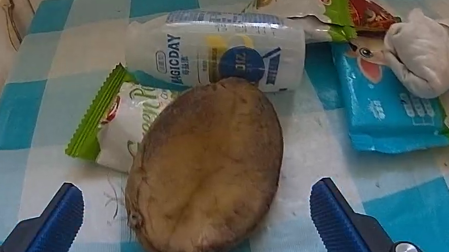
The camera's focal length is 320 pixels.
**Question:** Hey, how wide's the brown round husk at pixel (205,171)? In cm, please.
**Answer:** 5.8 centimetres

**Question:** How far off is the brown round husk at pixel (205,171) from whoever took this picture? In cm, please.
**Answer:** 12.6 centimetres

